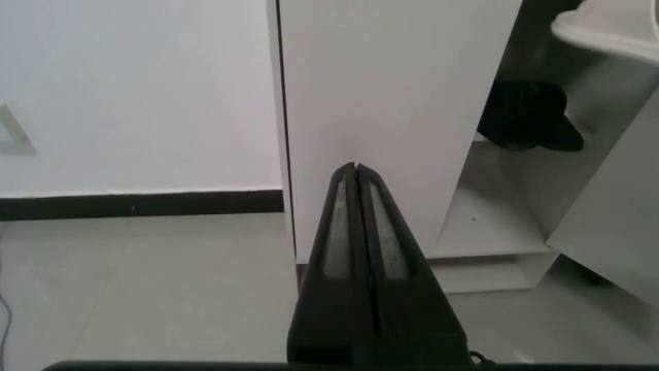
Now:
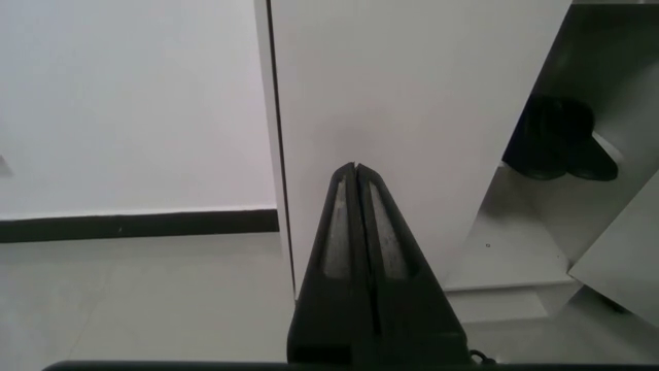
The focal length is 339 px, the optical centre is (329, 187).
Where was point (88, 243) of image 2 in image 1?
[101, 222]
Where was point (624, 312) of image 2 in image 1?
[602, 284]
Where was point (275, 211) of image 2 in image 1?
[281, 192]
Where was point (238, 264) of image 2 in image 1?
[242, 240]
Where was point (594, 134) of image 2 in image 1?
[566, 112]
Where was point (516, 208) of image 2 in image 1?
[500, 187]
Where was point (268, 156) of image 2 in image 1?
[271, 137]
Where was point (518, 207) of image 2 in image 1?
[502, 186]
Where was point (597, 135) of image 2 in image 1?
[568, 112]
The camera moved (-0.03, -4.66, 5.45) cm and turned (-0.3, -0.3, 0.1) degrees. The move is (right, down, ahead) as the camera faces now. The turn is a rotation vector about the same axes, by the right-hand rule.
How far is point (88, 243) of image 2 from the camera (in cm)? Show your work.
Match in image 1: (101, 222)
Lens distortion: small
With the camera's turn undone = (101, 222) rotated by (0.3, 0.3, -0.1) degrees = (104, 220)
Disparity in y = 220 - 243 = -23 px
Pixels from centre = 220 - 187 = 33 px
Depth = (focal length * move down - pixels from centre * move ahead) / disparity = (339 * (-4.66) - 33 * 5.45) / (-23) = (-1579.74 - 179.85) / (-23) = -1759.59 / (-23) = 76.5 cm
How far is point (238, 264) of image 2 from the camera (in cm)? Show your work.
Match in image 1: (242, 240)
Lens distortion: small
With the camera's turn undone = (242, 240) rotated by (0.3, 0.3, -0.1) degrees = (244, 238)
Disparity in y = 238 - 264 = -26 px
Pixels from centre = 238 - 187 = 51 px
Depth = (focal length * move down - pixels from centre * move ahead) / disparity = (339 * (-4.66) - 51 * 5.45) / (-26) = (-1579.74 - 277.95) / (-26) = -1857.69 / (-26) = 71.4 cm
